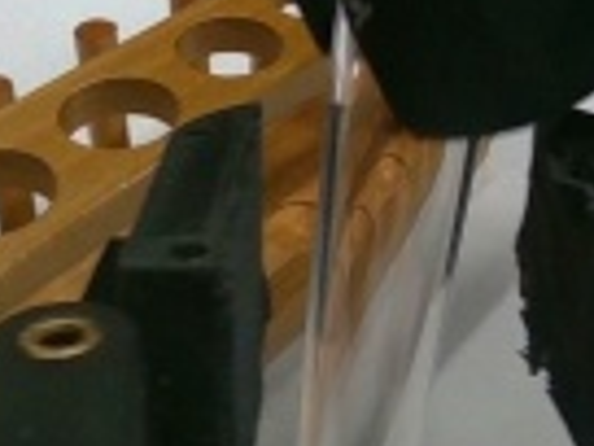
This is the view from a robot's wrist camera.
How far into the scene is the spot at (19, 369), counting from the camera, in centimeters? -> About 7 cm.
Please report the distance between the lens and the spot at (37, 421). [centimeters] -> About 6 cm.
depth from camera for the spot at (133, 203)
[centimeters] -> About 17 cm.
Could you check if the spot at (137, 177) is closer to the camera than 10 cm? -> No.
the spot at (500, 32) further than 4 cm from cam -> Yes.
